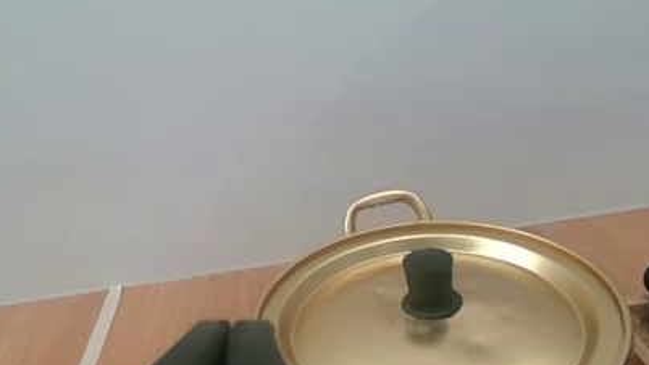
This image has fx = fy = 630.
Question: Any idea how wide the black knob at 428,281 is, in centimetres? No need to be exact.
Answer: Something like 2 centimetres.

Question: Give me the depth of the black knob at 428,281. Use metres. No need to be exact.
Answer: Roughly 0.28 metres from the viewpoint.

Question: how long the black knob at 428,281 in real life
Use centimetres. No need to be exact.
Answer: Probably 3 centimetres.

